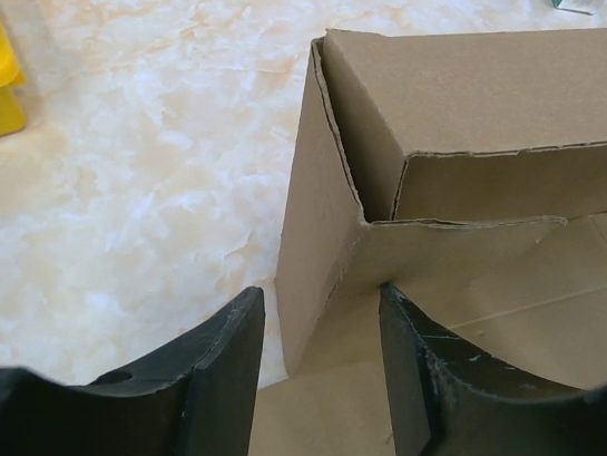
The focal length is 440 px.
The distance between the lens and the surface at 530,192 is 5 in.
Looking at the surface at 551,67 and the surface at 41,99, what sits nearer the lens is the surface at 551,67.
The surface at 85,31 has a depth from the camera of 15 in.
Along the camera's viewing axis, the surface at 329,303 is 6 in out.
